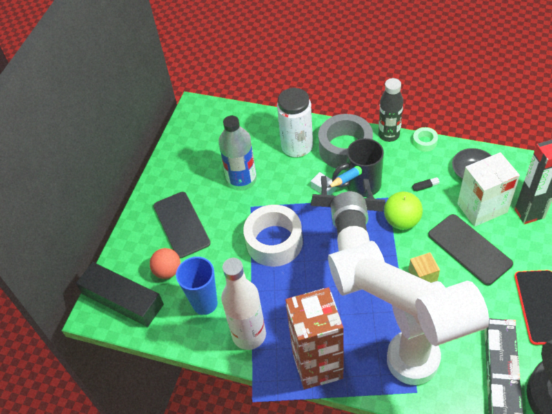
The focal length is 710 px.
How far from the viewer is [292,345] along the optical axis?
3.823 ft

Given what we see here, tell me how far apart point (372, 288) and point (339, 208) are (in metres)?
0.187

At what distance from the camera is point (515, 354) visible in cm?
115.3

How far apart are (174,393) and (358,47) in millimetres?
1553

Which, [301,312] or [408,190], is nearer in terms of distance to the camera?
[301,312]

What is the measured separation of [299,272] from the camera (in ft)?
4.311

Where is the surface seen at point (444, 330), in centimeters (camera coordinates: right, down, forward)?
(21.2, 15.4, 89.2)

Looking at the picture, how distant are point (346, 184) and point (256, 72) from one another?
1514 millimetres

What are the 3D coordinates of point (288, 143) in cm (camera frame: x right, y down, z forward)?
(2.5, -12.8, 144.4)

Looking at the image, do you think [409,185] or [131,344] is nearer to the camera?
[131,344]

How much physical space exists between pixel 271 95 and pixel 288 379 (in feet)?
5.567

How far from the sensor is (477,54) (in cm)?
277.6

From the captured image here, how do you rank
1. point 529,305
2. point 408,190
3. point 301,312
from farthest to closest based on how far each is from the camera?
point 408,190 > point 529,305 > point 301,312

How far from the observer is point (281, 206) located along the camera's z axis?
134.6 centimetres

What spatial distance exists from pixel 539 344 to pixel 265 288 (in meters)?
0.481

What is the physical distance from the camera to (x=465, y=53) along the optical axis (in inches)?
109.67

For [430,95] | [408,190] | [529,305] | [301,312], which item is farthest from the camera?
[430,95]

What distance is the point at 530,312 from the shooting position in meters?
1.225

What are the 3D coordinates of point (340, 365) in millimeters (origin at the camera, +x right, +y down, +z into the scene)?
(103, 254, 1140)

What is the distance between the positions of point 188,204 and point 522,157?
67.9 centimetres

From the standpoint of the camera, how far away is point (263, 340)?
48.67 inches

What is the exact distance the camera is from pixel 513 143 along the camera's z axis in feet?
8.216
